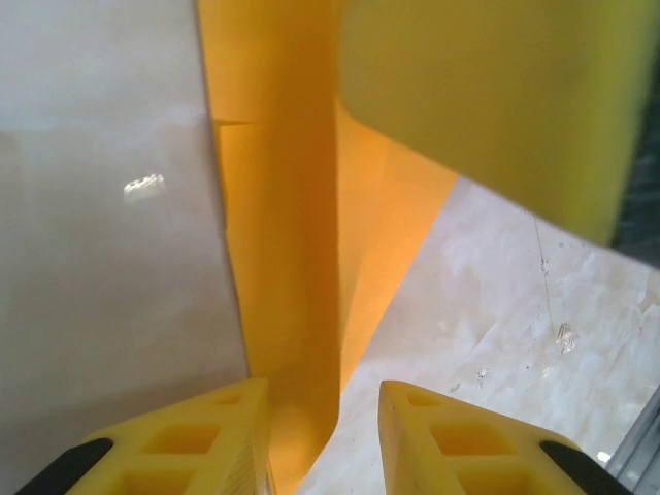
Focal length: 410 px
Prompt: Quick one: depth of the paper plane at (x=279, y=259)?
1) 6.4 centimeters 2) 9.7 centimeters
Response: 2

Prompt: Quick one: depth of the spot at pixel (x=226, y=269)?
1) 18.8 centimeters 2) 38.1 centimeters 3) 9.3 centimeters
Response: 3

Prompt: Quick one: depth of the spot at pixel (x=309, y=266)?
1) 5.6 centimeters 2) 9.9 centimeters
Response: 2

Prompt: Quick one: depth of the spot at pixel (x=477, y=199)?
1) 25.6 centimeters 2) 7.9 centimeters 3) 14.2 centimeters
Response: 3

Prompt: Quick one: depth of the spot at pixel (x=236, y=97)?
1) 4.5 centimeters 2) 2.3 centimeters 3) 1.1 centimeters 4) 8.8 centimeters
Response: 4

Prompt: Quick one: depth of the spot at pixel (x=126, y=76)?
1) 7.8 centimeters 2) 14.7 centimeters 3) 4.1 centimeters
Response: 1

